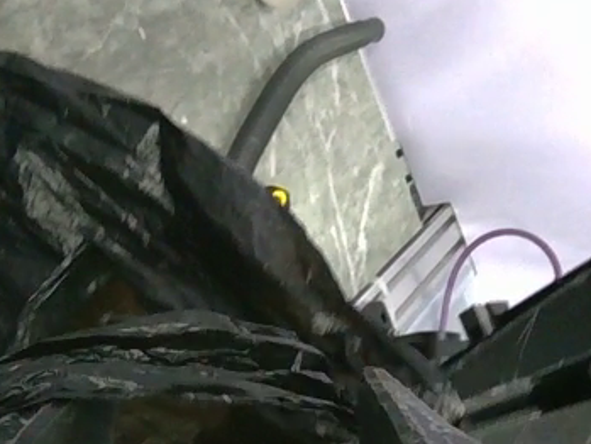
which is nearer, the spot at pixel 525,100 or the spot at pixel 198,55
spot at pixel 198,55
which is nearer, the spot at pixel 370,407 or the spot at pixel 551,224
spot at pixel 370,407
distance from camera to the spot at pixel 439,94, in inches? Just the number.
30.7
Can you tell how far the spot at pixel 581,112 is from the camera, in inches? Just the number.
28.1
What's the camera's distance to the spot at pixel 359,117, in inches? Just the number.
28.7
What's the 3D distance the spot at pixel 370,407 to the spot at pixel 551,224, in inches? Just the number.
27.7
